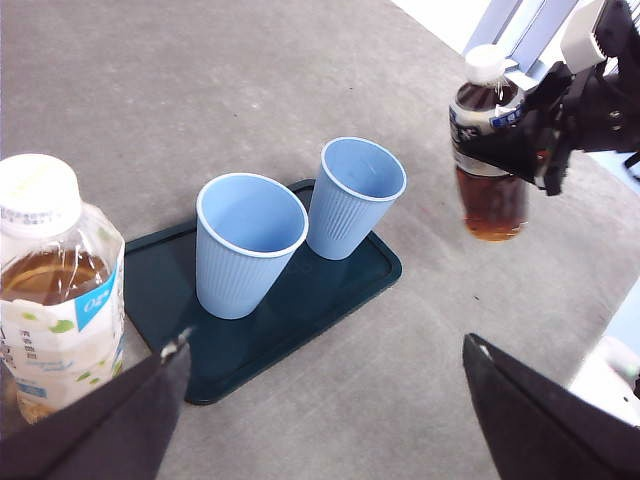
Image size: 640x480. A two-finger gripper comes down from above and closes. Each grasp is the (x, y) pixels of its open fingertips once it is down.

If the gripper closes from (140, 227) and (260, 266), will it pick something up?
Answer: No

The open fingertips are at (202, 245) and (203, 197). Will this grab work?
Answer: No

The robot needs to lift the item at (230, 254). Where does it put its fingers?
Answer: [[187, 225], [302, 252]]

